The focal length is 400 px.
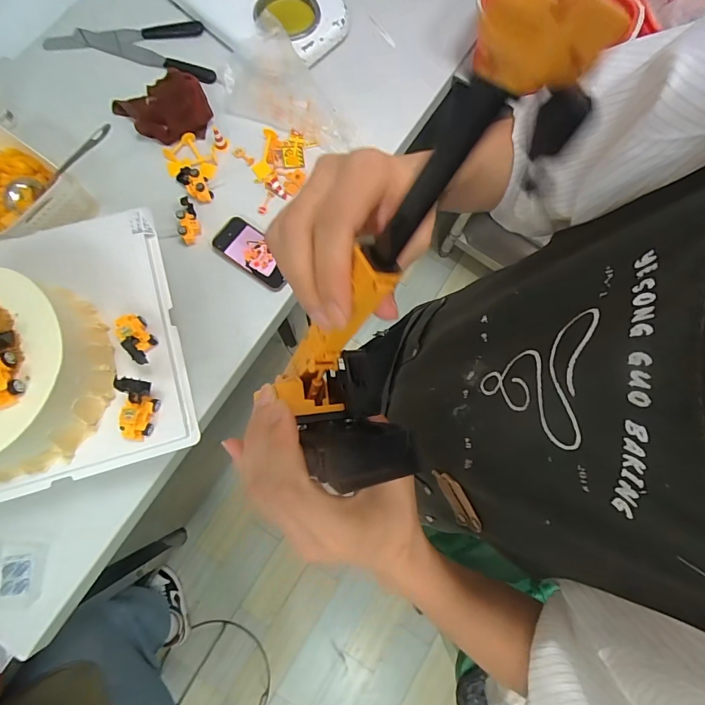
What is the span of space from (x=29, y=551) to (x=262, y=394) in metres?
0.614

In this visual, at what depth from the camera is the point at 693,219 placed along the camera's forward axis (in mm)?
208

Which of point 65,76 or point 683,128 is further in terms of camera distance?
point 65,76

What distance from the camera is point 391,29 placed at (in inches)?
32.56

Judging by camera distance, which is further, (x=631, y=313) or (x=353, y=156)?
(x=631, y=313)

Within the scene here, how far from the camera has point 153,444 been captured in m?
0.501

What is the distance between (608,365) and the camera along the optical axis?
0.722ft

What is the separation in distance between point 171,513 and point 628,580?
4.474ft

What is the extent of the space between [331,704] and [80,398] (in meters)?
1.308

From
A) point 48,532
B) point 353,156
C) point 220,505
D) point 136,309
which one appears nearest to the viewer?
point 353,156

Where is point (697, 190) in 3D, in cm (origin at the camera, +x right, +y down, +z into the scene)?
(18.7, -8.7, 21.5)

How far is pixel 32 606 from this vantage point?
1.851ft

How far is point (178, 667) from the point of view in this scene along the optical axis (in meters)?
1.256

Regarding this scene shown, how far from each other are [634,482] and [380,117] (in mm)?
796

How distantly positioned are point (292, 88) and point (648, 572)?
2.804 ft

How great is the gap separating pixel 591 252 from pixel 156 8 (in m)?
1.014

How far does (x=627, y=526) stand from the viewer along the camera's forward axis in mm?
211

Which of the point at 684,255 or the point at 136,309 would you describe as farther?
the point at 136,309

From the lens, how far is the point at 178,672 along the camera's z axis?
125.1 cm

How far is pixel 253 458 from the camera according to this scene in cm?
23.0

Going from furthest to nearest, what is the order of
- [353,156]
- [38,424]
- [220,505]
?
1. [220,505]
2. [38,424]
3. [353,156]

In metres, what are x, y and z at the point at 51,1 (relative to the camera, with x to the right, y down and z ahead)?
(-0.653, -0.761, 0.860)

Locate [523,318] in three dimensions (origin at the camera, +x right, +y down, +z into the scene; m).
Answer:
(0.131, -0.026, 0.304)
